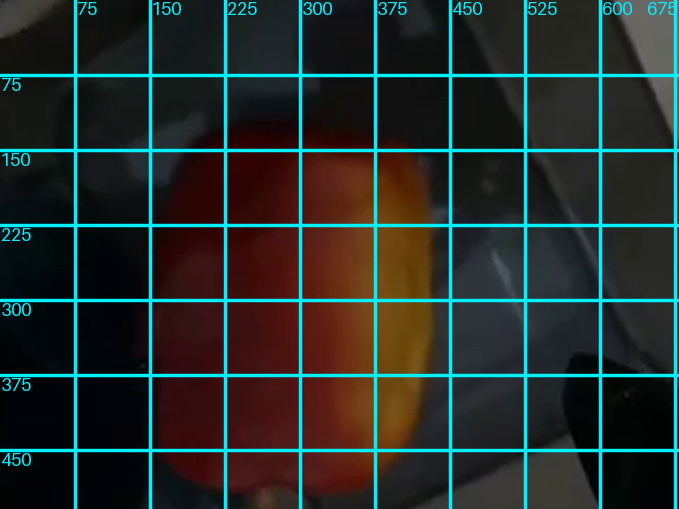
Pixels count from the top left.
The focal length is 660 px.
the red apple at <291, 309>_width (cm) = 6.4
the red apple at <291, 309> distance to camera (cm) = 14.0
